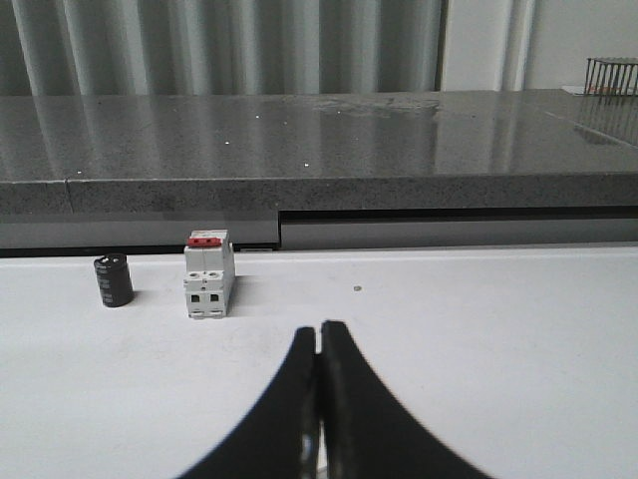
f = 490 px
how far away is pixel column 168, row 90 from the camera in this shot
Around 105.4 cm.

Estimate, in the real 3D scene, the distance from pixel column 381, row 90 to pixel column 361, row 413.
Around 105.1 cm.

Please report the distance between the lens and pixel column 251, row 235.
Around 58.8 cm.

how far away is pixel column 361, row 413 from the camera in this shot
Around 7.6 cm.

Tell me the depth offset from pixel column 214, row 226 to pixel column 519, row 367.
Around -18.2 cm.

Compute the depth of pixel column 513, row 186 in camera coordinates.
Around 55.5 cm.

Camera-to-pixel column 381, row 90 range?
Around 106.6 cm.

